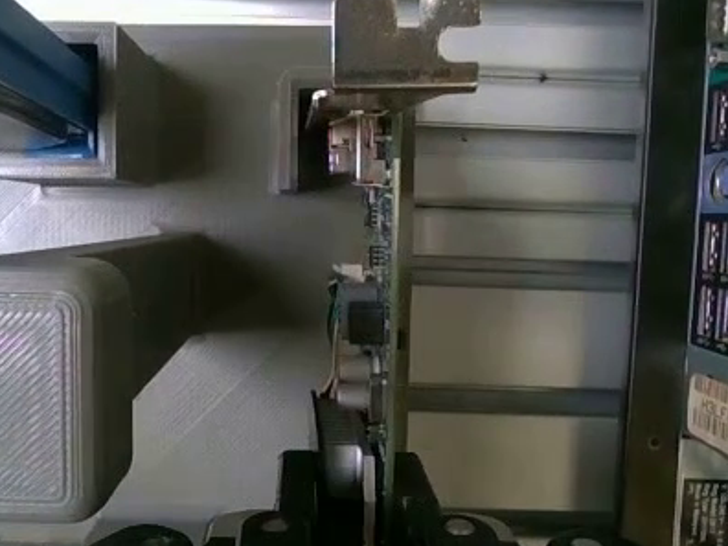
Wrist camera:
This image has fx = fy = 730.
Work out how far the thin gpu card seen at (x=374, y=315) is from the camera's viewpoint. No need to be exact. Reply in plain English.
I'd estimate 6 inches.

Say how far the thin gpu card seen at (x=374, y=315) is from the point at (x=302, y=363). No need to be exact. Reply in plain English.
They're about 3 inches apart.

Ranking the point at (x=122, y=442) and the point at (x=611, y=333) by distance from the camera, which comes out farther? Reply in plain English.
It would be the point at (x=611, y=333).

